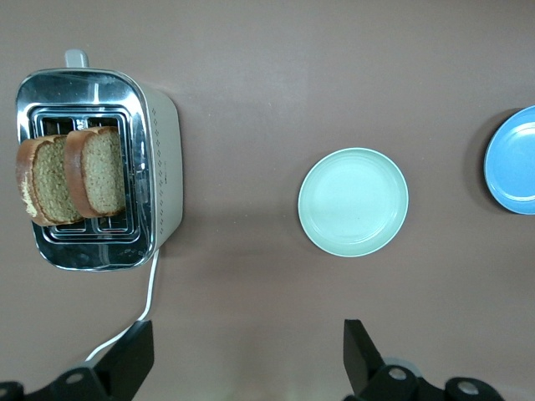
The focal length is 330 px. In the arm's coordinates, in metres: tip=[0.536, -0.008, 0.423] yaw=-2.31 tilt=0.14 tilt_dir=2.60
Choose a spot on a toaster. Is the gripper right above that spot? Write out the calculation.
Toaster: at (60, 100)
Spot straight below the gripper: (257, 185)
Gap right in the image ~ -0.220 m
Gap up in the image ~ 0.135 m
Image right, in the arm's axes = (cos(yaw), sin(yaw)) = (cos(-2.31), sin(-2.31)) = (-0.674, -0.739)
Image up, in the arm's axes = (-sin(yaw), cos(yaw)) = (0.739, -0.674)
Move = gap right * image right + gap up * image up = -0.220 * (-0.674, -0.739) + 0.135 * (0.739, -0.674) = (0.248, 0.072) m
New position = tip + move = (0.536, -0.008) + (0.248, 0.072) = (0.784, 0.064) m
Distance to move = sqrt(0.248**2 + 0.072**2) = 0.258 m
Lined up (within 0.02 m)? 0.258 >= 0.02, so no
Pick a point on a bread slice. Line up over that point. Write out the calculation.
Bread slice: at (94, 162)
Spot straight below the gripper: (257, 185)
Gap right in the image ~ -0.180 m
Gap up in the image ~ 0.066 m
Image right, in the arm's axes = (cos(yaw), sin(yaw)) = (cos(-2.31), sin(-2.31)) = (-0.674, -0.739)
Image up, in the arm's axes = (-sin(yaw), cos(yaw)) = (0.739, -0.674)
Move = gap right * image right + gap up * image up = -0.180 * (-0.674, -0.739) + 0.066 * (0.739, -0.674) = (0.170, 0.089) m
New position = tip + move = (0.536, -0.008) + (0.170, 0.089) = (0.706, 0.081) m
Distance to move = sqrt(0.170**2 + 0.089**2) = 0.192 m
Lined up to begin with (within 0.02 m)? 0.192 >= 0.02, so no
